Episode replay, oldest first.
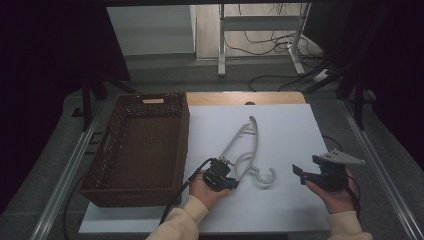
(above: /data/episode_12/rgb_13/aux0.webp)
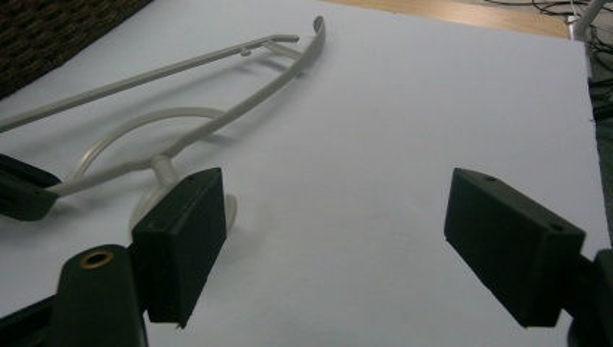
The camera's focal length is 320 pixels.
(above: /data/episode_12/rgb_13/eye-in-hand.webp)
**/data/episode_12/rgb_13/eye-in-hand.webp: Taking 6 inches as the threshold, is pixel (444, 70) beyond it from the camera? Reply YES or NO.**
YES.

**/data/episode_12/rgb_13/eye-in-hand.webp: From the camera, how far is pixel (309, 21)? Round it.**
Roughly 15 inches.

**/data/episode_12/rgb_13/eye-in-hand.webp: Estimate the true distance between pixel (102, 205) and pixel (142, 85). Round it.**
Roughly 5 inches.

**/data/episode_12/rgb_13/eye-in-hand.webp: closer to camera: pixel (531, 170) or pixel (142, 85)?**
Pixel (531, 170).

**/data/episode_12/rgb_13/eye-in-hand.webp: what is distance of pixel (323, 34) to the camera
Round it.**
Roughly 14 inches.

